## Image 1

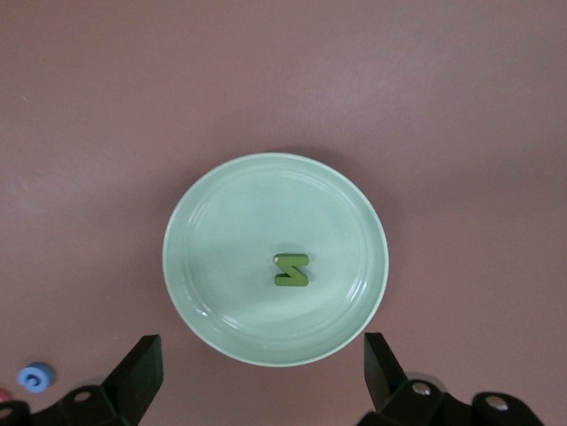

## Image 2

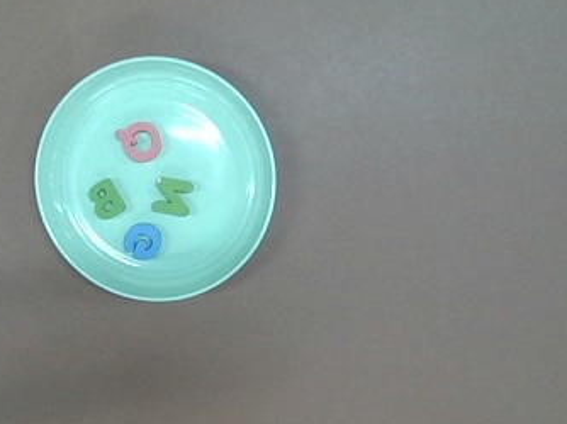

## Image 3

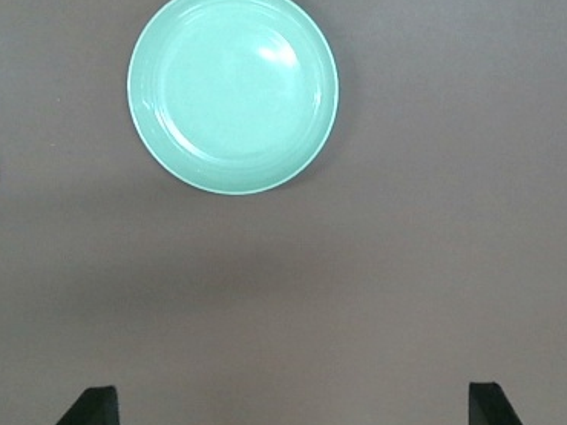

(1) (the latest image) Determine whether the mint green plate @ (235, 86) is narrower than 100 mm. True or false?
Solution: false
